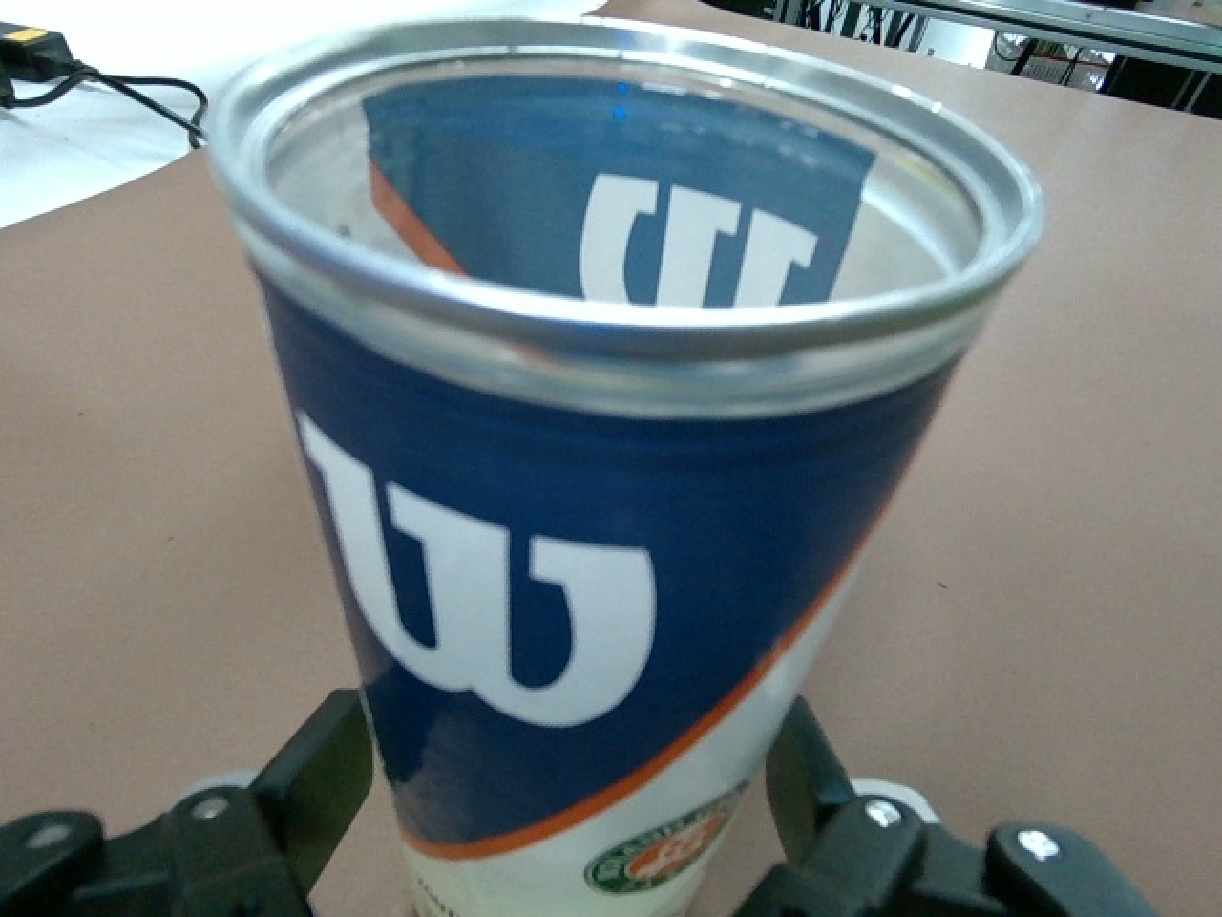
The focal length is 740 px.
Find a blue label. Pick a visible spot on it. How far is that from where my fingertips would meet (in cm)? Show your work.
Where the fingertips would meet: pixel (570, 746), depth ≈ 16.4 cm
Blue label: pixel (592, 190), depth ≈ 13.9 cm
Forward = object depth - fingertip depth = 13.9 - 16.4 = -2.5 cm
Right of the fingertips ≈ 0.6 cm
Down from the fingertips ≈ -11.4 cm
Distance = sqrt(forward^2 + right^2 + down^2) = sqrt((-2.5)^2 + 0.6^2 + (-11.4)^2) = 11.7 cm
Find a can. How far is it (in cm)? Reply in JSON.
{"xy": [545, 377], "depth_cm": 7.2}
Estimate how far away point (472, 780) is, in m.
0.116
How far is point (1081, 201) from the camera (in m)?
0.623
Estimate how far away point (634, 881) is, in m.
0.134
